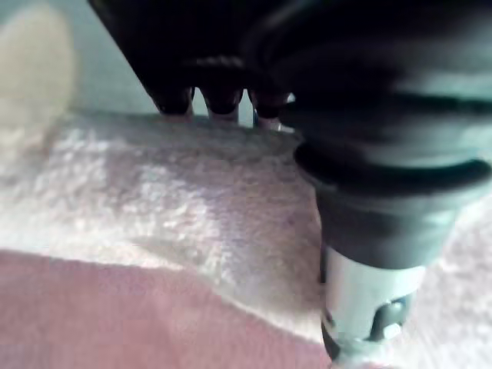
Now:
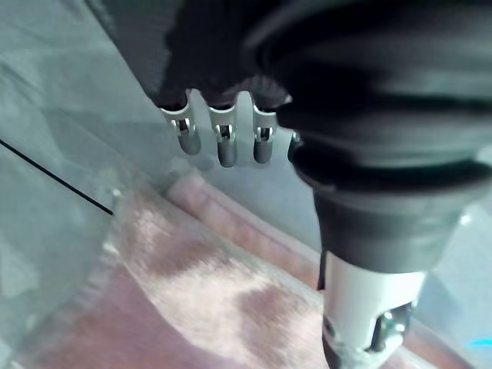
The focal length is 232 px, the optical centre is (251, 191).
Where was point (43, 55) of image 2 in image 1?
out of view
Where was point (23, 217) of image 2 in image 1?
out of view
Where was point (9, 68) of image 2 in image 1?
out of view
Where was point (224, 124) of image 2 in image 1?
moved
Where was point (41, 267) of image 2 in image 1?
out of view
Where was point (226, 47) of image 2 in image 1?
on the gripper
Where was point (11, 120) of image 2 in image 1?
out of view
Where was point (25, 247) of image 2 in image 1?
out of view
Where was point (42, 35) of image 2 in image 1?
out of view
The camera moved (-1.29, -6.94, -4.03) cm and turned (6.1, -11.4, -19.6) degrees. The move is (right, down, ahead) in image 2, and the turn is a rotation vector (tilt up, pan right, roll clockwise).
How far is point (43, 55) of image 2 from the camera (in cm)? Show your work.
In image 1: out of view, so can't triangulate
Depth by eye: about 19.9 cm
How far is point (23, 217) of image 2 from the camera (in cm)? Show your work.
In image 1: out of view, so can't triangulate
Depth by eye: about 21.2 cm
